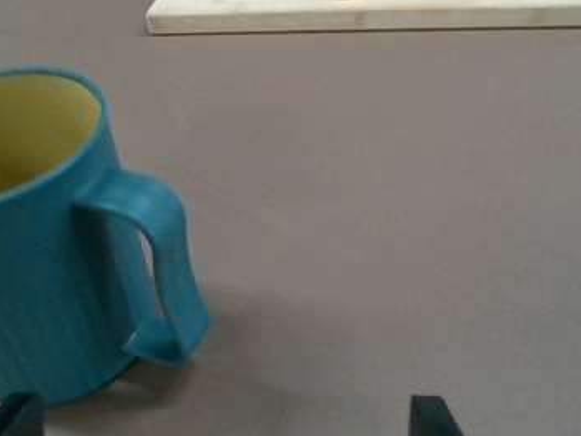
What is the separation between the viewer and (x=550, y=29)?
42.9 cm

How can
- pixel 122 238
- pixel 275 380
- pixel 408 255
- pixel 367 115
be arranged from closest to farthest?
pixel 122 238 < pixel 275 380 < pixel 408 255 < pixel 367 115

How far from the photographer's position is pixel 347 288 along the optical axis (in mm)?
269

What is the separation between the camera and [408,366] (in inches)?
9.38

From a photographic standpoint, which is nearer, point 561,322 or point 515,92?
point 561,322

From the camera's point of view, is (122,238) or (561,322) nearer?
(122,238)

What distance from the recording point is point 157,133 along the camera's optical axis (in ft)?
1.21

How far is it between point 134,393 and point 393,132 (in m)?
0.20

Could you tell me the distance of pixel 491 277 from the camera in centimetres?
26.9

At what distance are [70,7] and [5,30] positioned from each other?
57 mm

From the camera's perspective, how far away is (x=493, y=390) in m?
0.23

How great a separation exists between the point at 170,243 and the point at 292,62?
0.26 metres

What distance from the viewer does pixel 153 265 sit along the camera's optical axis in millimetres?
196

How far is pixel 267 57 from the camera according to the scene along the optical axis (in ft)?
1.41

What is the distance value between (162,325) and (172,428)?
36mm

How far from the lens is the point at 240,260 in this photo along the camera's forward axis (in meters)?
0.29

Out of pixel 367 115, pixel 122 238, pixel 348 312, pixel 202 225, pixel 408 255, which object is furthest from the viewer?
pixel 367 115

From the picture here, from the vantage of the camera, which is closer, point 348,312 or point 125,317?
point 125,317

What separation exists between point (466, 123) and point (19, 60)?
31.8 cm

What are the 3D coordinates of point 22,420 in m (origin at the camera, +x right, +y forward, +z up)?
(-0.058, 0.139, -0.044)

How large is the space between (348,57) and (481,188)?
0.499 feet

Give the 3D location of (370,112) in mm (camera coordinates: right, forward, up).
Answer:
(45, 369, 61)

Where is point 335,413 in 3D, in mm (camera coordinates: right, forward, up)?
(15, 226, -67)
